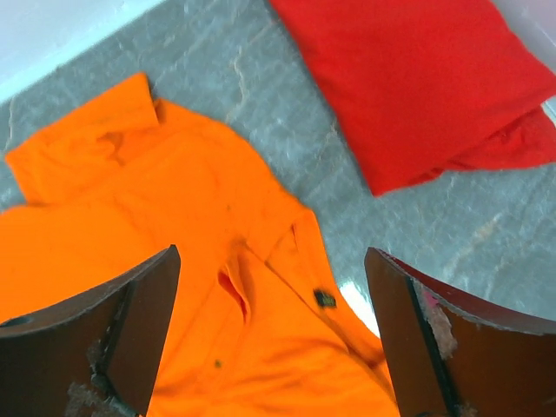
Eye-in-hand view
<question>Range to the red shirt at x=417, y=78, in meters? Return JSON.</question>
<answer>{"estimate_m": 0.297}</answer>
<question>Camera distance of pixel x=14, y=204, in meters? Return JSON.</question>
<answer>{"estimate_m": 0.334}</answer>
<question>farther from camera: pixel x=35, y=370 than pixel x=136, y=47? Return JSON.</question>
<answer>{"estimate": false}</answer>
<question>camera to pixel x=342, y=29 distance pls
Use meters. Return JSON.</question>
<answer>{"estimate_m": 0.302}</answer>
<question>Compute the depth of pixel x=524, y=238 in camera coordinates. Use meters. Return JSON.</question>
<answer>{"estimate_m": 0.300}</answer>
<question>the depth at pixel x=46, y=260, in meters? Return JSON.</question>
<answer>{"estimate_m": 0.321}</answer>
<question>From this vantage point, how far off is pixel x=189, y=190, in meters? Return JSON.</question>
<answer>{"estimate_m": 0.320}</answer>
